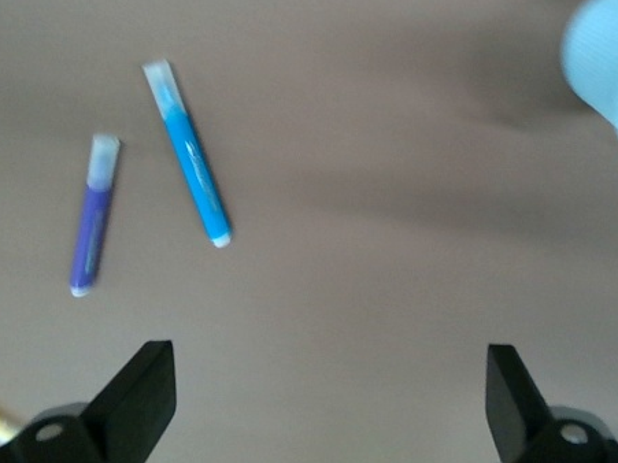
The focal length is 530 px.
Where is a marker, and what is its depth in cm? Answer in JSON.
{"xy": [159, 76], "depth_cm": 33.4}
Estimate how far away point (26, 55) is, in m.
0.333
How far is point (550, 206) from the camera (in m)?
0.374
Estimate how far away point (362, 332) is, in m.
0.421
